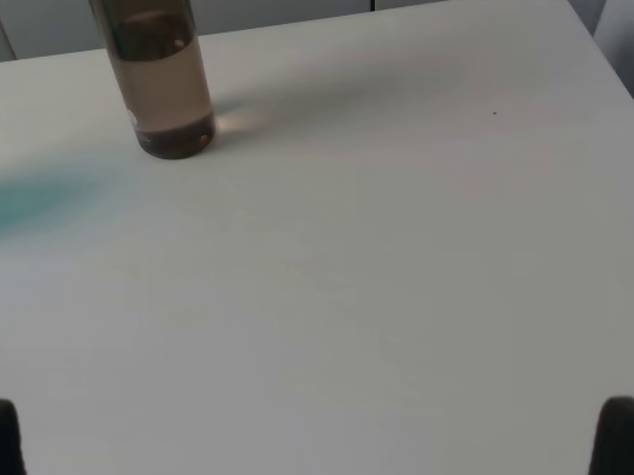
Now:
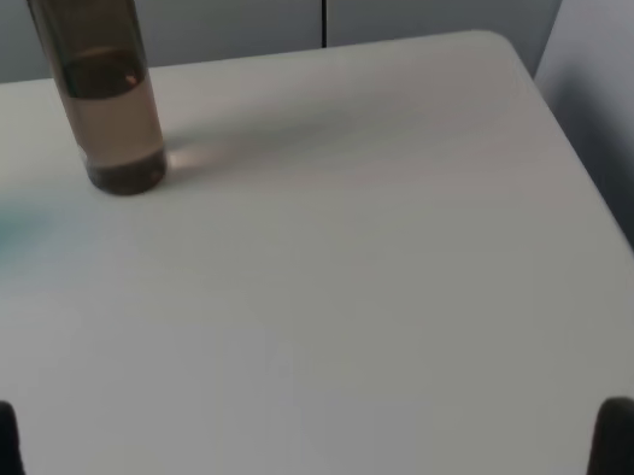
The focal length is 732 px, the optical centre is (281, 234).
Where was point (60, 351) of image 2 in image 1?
[113, 310]
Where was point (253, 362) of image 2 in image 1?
[303, 321]
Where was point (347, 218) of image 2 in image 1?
[397, 180]
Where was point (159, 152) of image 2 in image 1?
[208, 116]
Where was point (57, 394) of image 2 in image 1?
[110, 351]
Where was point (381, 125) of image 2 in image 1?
[432, 87]
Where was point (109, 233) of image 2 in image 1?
[159, 196]
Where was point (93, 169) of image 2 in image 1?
[143, 133]
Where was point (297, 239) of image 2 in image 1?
[346, 201]
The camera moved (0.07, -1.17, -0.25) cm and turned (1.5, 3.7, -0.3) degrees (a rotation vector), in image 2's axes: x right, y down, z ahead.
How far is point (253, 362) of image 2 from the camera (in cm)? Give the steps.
Match in image 1: (303, 321)
Lens distortion: small
Without the rotation = (303, 321) rotated by (-1.5, -3.7, 0.3) degrees = (255, 341)
Shift in y = 341 - 362 = -21 px
Pixels from centre = 341 - 234 = 107 px
Depth = (focal length * move down - pixels from centre * move ahead) / shift = (732 * (-1.17) - 107 * (-0.25)) / (-21) = (-856.44 - (-26.75)) / (-21) = -829.69 / (-21) = 39.5 cm
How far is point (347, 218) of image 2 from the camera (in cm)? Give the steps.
Match in image 1: (397, 180)
Lens distortion: small
Without the rotation = (397, 180) rotated by (-1.5, -3.7, 0.3) degrees = (349, 200)
Shift in y = 200 - 218 = -18 px
Pixels from centre = 200 - 234 = -34 px
Depth = (focal length * move down - pixels from centre * move ahead) / shift = (732 * (-1.17) - (-34) * (-0.25)) / (-18) = (-856.44 - 8.5) / (-18) = -864.94 / (-18) = 48.1 cm
